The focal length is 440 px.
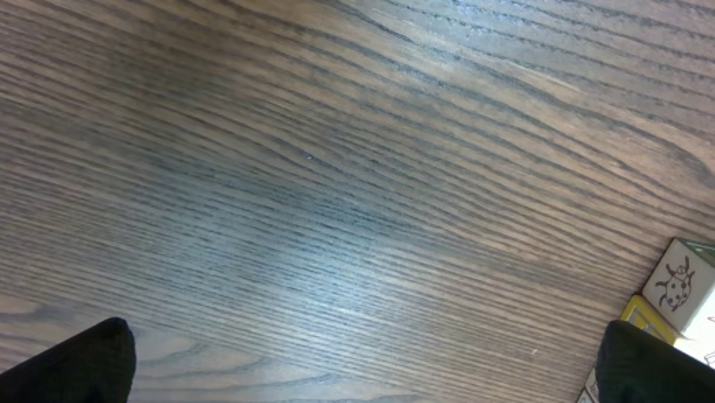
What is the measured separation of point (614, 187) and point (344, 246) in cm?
11.4

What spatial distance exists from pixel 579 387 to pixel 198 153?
8.63 inches

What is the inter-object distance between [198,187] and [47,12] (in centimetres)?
7.7

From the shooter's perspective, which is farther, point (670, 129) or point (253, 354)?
point (253, 354)

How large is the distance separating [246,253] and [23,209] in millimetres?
90

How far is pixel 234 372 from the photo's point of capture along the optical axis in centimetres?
21.9

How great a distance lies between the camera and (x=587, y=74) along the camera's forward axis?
0.524ft

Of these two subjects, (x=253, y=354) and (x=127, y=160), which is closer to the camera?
(x=127, y=160)

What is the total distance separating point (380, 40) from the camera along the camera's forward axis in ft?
0.500

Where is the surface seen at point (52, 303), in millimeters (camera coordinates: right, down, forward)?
(-136, 46, 198)

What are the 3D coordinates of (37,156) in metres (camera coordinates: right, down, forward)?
(-0.122, -0.017, 0.167)

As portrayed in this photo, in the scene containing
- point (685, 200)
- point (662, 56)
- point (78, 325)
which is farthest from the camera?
point (78, 325)

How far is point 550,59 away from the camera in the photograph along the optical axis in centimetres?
15.7

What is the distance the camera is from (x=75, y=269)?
19.1 centimetres

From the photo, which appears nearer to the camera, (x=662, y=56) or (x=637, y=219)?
(x=662, y=56)

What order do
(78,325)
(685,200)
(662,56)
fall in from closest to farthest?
(662,56) → (685,200) → (78,325)

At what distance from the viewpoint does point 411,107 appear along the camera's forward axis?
0.536 ft

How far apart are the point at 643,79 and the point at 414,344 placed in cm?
14.8

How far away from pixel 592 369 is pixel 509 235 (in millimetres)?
101

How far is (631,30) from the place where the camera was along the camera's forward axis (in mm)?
153

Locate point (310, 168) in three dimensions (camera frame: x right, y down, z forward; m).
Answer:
(-0.018, -0.013, 0.173)

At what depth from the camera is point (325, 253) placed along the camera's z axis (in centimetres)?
19.0

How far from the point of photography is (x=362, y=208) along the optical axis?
0.181m
